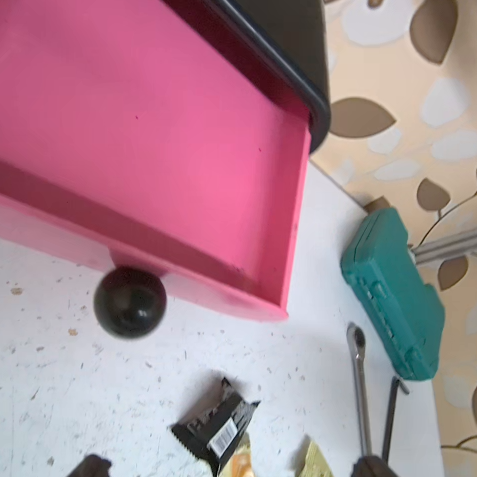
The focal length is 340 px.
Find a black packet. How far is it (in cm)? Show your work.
Location: (210, 436)
Edge pixels: (192, 454), (247, 402)
Apparent size = sqrt((247 - 192)**2 + (454 - 402)**2) = 76 px
Physical size ~ 6.1 cm
Distance = focal length * physical size / apparent size = 340 * 6.1 / 76 = 27.3 cm
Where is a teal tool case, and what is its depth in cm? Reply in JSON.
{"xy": [400, 301], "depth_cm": 52.3}
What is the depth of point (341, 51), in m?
0.429
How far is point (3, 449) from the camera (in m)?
0.205
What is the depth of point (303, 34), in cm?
19.8
